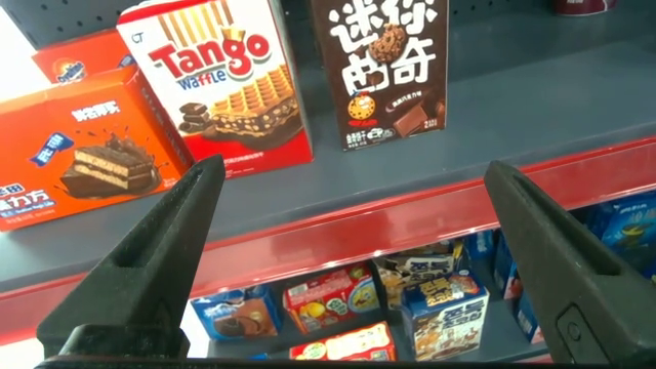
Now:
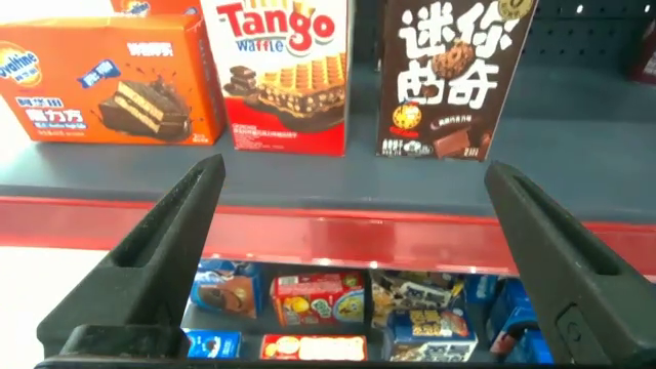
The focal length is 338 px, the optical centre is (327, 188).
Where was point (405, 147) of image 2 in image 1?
[368, 135]
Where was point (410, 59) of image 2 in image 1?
[348, 54]
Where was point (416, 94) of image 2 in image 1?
[364, 84]
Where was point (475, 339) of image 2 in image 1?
[486, 293]
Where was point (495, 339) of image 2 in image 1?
[506, 286]
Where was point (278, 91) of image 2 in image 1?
[232, 117]
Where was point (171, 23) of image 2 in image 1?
[109, 80]
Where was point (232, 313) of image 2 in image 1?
[253, 336]
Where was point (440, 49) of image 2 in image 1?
[373, 37]
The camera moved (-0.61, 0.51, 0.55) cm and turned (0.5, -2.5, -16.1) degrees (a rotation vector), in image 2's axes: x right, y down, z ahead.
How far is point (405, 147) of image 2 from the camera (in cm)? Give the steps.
Same point in image 1: (368, 135)
Lens distortion: small
Without the rotation = (368, 135) rotated by (-0.5, 2.5, 16.1) degrees = (396, 153)
Disparity in x = 396 - 405 = -9 px, too small to triangulate
Depth by eye: about 26.4 cm
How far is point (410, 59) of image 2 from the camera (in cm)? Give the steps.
Same point in image 1: (348, 54)
Lens distortion: small
Without the rotation = (348, 54) rotated by (-0.5, 2.5, 16.1) degrees = (399, 70)
Disparity in x = 399 - 410 = -11 px
Pixels from centre = 399 - 327 = 72 px
Depth = (focal length * move right - pixels from centre * move ahead) / disparity = (338 * (-0.61) - 72 * 0.55) / (-11) = (-206.18 - 39.6) / (-11) = -245.78 / (-11) = 22.3 cm
